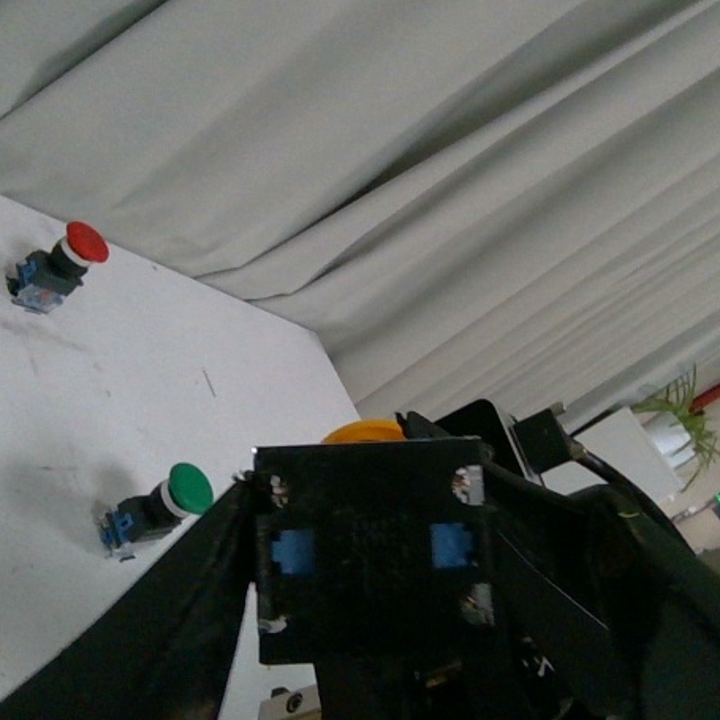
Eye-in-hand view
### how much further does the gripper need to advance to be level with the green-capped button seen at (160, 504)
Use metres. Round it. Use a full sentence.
For the fingertips to be even with the green-capped button seen at (160, 504), the arm must advance 0.23 m.

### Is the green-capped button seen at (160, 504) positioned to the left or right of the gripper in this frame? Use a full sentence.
Horizontally, the green-capped button seen at (160, 504) is offset from the gripper to the left.

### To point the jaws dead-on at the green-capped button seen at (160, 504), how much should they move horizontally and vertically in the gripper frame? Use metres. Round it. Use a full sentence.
The alignment correction needed for the green-capped button seen at (160, 504) in the end effector's frame is 0.14 m to the left and 0.23 m down.

